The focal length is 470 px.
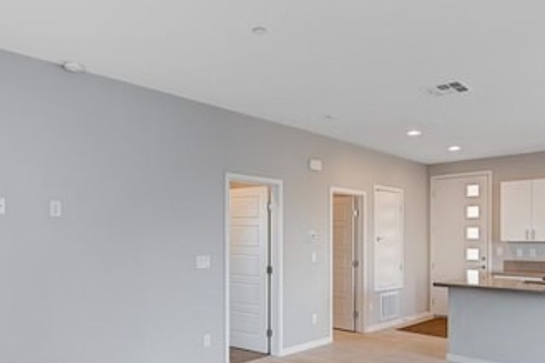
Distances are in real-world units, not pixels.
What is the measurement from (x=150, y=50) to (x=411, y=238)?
5.87m

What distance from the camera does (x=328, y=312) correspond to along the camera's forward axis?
624 centimetres

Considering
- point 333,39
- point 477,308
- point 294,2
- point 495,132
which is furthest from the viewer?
point 495,132

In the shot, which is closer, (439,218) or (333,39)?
(333,39)

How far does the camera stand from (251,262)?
5779 mm

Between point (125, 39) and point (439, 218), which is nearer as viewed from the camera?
point (125, 39)

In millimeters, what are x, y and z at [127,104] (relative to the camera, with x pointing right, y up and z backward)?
(-1303, 670, -4284)

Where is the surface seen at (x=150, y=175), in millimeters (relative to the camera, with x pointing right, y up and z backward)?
(-1136, 39, -4365)

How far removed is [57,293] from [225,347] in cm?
194

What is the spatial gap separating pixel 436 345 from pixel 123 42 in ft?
17.0

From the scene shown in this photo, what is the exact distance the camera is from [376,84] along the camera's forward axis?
14.2 ft

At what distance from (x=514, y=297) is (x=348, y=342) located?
7.35ft

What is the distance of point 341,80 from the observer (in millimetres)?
4257

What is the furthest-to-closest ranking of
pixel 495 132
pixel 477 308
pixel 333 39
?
pixel 495 132
pixel 477 308
pixel 333 39

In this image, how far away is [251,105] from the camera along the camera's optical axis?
198 inches

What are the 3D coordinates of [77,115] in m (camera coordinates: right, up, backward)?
(-1.61, 0.52, -3.93)

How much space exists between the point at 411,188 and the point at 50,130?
6.06 m

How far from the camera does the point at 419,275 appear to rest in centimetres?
823

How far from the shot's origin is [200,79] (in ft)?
13.7

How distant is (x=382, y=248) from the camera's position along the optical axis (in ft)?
24.0

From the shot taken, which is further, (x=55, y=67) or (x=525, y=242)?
(x=525, y=242)

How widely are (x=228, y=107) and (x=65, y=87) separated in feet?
5.55

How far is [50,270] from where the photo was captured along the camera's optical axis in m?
3.60
